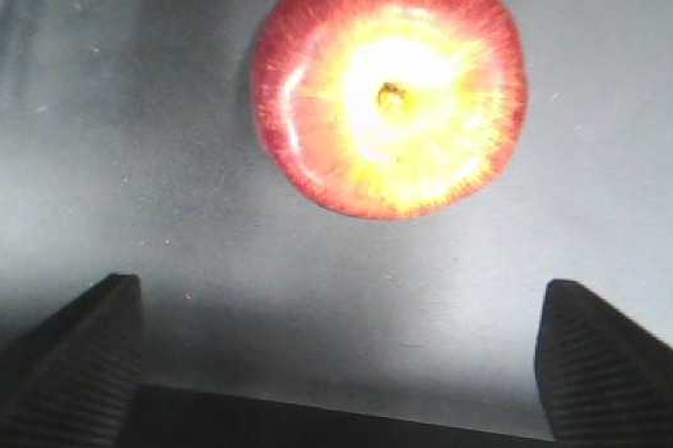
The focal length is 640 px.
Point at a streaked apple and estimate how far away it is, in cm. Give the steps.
Pixel: (389, 89)
Edges: (251, 88), (525, 88)
Span in the image = 525 - 251 = 274 px
Real span ≈ 7.1 cm
Depth = focal length × real span / span in the image = 640 × 7.1 / 274 = 16.6 cm
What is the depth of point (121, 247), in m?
0.234
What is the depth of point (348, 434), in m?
0.242
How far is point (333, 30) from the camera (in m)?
0.160
